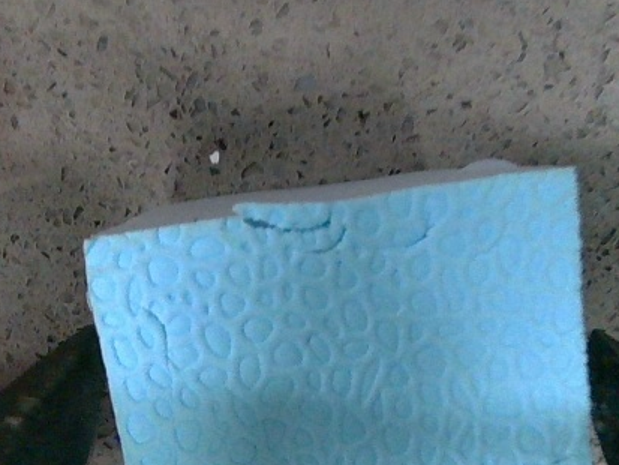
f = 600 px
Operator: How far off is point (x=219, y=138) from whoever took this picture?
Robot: The camera is 5.0 in from point (x=219, y=138).
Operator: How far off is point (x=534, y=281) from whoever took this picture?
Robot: The camera is 2.9 in from point (x=534, y=281).
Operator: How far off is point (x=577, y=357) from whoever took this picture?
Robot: The camera is 3.0 in from point (x=577, y=357).
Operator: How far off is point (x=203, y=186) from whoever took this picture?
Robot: The camera is 5.0 in from point (x=203, y=186).
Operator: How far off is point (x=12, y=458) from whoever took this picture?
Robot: The camera is 2.7 in from point (x=12, y=458).
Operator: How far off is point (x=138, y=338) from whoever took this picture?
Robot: The camera is 2.7 in from point (x=138, y=338).
